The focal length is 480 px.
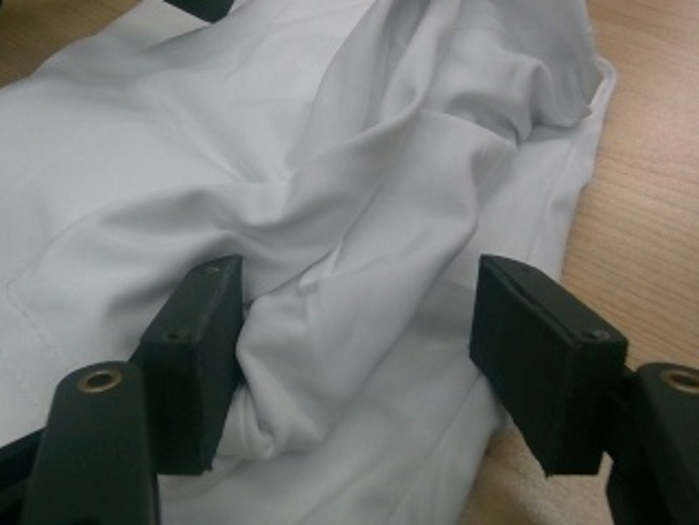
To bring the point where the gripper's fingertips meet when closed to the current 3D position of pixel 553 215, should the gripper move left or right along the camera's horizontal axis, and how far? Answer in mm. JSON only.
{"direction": "right", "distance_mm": 46}

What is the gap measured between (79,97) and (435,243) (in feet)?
0.401

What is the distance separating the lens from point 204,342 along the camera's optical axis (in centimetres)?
6.8

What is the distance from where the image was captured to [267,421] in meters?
0.080

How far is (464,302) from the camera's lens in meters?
0.100

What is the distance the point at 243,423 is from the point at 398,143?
0.205ft

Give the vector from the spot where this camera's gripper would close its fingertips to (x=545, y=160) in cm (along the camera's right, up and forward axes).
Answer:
(4.9, 3.3, 1.5)

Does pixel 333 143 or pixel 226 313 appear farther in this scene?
pixel 333 143

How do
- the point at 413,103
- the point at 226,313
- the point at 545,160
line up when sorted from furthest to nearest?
the point at 545,160
the point at 413,103
the point at 226,313

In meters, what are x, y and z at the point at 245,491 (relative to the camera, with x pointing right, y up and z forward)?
(-0.018, -0.039, 0.080)

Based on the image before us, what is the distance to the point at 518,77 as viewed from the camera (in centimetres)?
11.9

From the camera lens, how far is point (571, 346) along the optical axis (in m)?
0.067

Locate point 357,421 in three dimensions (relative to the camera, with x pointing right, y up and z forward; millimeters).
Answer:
(1, -29, 86)

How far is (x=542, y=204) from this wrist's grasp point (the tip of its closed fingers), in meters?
0.049

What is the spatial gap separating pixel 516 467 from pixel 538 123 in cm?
9.1

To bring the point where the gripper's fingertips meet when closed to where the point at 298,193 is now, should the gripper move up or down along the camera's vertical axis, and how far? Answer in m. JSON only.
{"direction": "up", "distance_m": 0.020}

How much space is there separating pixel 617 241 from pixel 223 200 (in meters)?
0.099

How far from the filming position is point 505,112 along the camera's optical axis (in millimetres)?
120

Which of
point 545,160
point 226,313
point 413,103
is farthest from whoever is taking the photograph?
point 545,160

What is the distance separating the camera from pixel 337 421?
0.086 metres

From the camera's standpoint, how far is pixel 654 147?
0.472 ft

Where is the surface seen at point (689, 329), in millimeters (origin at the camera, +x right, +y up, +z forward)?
(78, -15, 113)

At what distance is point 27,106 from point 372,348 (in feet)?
0.431

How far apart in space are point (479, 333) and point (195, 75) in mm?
111

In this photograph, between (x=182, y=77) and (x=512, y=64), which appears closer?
(x=512, y=64)

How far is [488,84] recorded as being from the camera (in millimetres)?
115

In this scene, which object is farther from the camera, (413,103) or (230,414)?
(413,103)
